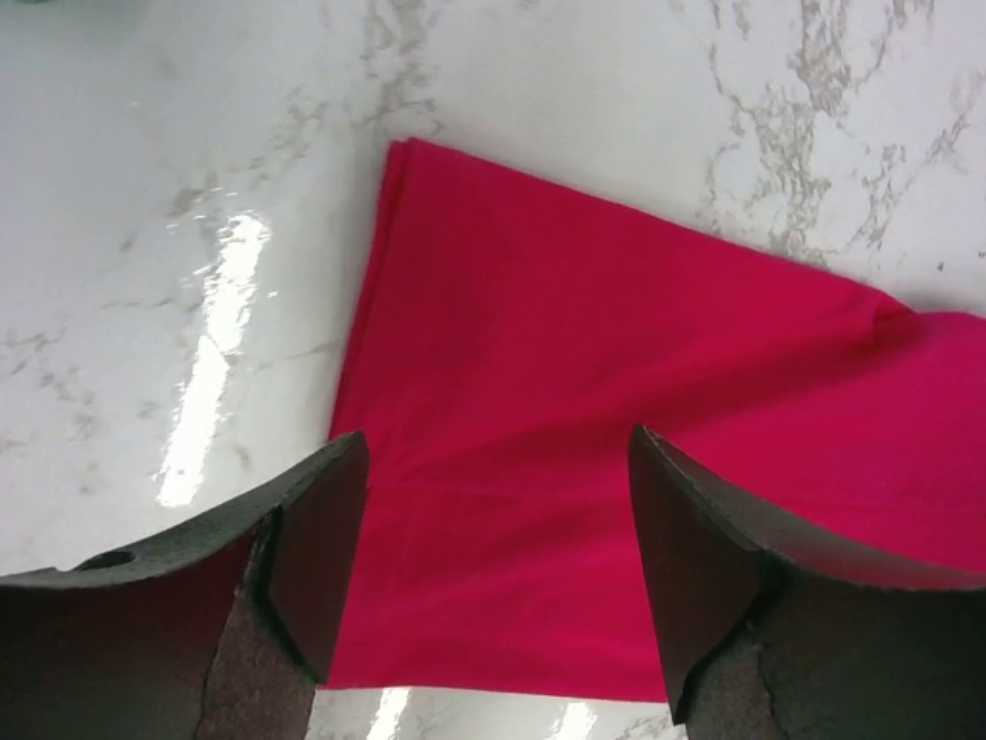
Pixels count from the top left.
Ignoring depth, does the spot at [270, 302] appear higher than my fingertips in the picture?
Yes

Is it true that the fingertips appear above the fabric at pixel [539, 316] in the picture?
No

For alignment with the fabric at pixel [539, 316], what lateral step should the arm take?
Right: 0.016 meters

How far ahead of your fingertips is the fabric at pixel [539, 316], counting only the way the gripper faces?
0.078 meters

